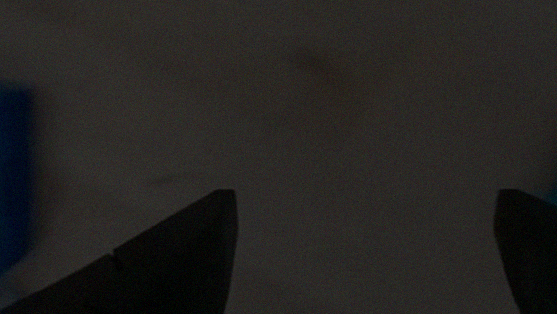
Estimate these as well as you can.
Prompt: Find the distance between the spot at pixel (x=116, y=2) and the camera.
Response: Looks like 16.6 centimeters.

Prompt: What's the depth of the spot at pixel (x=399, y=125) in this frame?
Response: It's 16.0 centimeters away.

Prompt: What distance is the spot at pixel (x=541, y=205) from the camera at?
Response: Roughly 9.2 centimeters.

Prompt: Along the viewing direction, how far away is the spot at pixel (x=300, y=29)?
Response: Around 15.7 centimeters.

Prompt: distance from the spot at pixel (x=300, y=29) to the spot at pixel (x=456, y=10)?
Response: Around 4.7 centimeters.

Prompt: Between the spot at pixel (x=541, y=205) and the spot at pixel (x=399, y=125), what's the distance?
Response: Roughly 7.1 centimeters.

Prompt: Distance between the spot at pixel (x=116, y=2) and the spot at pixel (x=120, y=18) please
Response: Approximately 0.5 centimeters.

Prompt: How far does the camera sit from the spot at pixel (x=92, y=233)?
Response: It's roughly 19.6 centimeters from the lens.

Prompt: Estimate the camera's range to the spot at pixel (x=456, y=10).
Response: Approximately 14.5 centimeters.

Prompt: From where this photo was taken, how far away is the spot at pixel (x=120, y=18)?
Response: Estimated at 16.7 centimeters.

